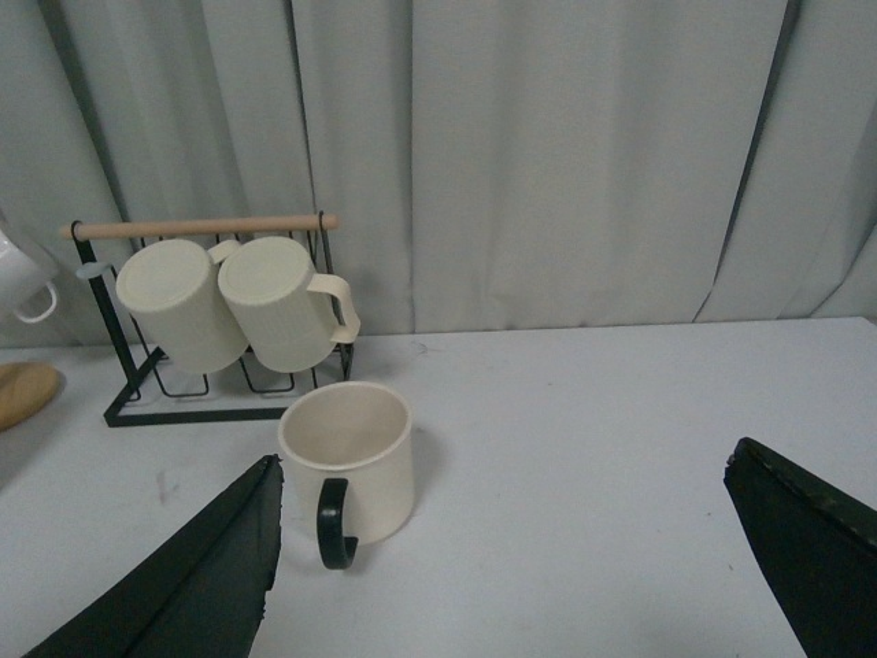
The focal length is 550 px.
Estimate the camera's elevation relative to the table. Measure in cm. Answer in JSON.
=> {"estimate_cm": 33.6}
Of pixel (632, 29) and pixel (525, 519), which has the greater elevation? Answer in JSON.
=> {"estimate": "pixel (632, 29)"}
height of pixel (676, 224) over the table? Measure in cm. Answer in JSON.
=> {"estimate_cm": 13.9}
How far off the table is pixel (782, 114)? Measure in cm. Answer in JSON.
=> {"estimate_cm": 24.7}
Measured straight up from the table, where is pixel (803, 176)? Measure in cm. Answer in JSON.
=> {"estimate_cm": 18.8}
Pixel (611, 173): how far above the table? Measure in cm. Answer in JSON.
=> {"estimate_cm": 19.5}
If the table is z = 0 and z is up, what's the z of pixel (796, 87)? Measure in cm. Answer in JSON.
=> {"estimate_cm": 27.0}
